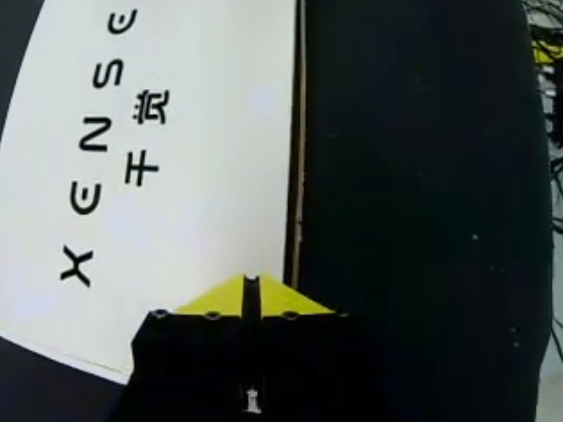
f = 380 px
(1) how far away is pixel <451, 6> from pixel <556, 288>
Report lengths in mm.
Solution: 860mm
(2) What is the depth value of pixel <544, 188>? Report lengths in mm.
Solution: 148mm.
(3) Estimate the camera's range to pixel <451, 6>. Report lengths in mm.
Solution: I'd say 161mm.
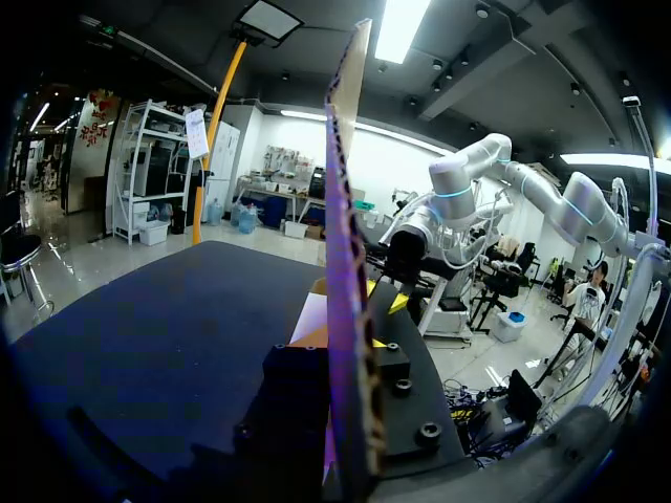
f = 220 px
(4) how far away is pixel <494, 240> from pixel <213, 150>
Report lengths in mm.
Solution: 4213mm
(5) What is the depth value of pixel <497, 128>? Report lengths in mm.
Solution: 3319mm.
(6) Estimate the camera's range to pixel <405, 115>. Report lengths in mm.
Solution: I'd say 3915mm.
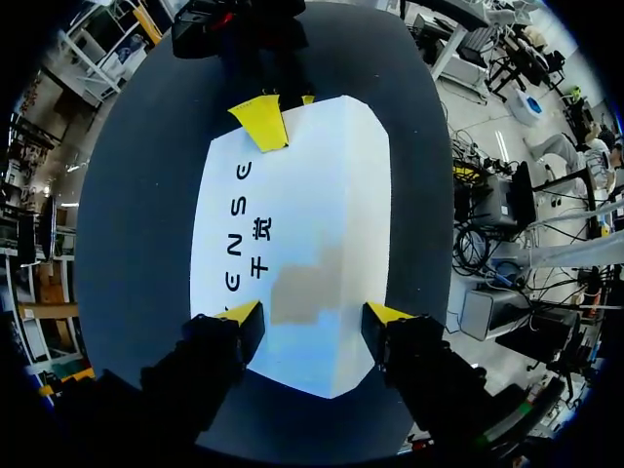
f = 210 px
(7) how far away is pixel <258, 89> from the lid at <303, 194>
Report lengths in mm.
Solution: 207mm
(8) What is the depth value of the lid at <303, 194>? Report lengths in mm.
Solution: 117mm.
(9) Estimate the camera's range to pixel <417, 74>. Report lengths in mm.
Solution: I'd say 224mm.
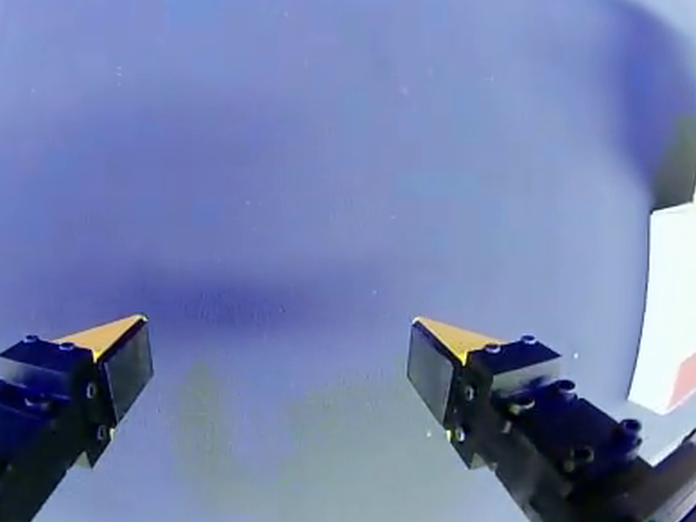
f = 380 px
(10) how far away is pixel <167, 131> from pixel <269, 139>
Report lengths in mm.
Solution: 46mm
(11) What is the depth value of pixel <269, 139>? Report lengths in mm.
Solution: 154mm.
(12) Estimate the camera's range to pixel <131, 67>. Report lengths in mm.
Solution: I'd say 137mm.
